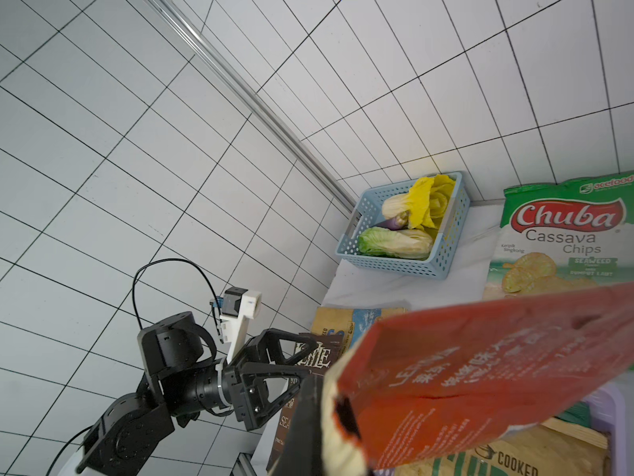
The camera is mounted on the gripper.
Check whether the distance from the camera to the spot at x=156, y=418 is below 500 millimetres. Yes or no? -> yes
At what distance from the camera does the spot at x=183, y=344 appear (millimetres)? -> 349 millimetres
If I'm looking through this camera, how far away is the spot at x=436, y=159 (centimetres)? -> 57.2 centimetres
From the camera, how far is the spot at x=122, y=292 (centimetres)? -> 54.4 centimetres
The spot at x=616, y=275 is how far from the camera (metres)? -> 0.352 metres
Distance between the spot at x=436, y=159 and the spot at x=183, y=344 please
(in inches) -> 22.3 inches
